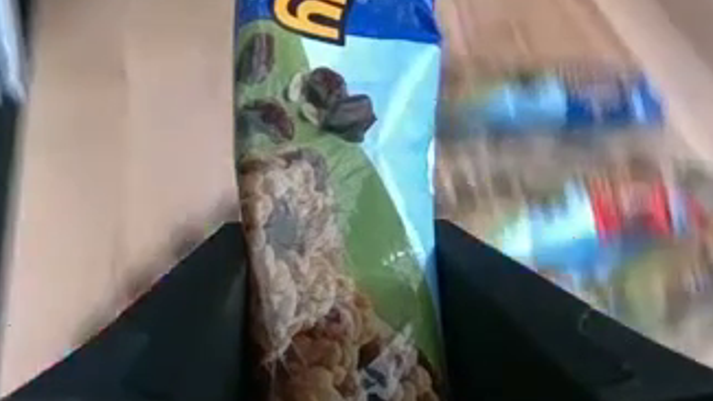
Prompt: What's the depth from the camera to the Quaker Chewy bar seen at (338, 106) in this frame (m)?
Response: approx. 0.092 m

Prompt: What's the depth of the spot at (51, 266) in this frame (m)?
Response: approx. 0.291 m

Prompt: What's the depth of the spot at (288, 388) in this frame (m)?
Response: approx. 0.084 m

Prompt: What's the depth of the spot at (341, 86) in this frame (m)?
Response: approx. 0.093 m

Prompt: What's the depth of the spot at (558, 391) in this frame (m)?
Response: approx. 0.068 m

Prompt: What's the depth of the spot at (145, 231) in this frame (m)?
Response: approx. 0.302 m

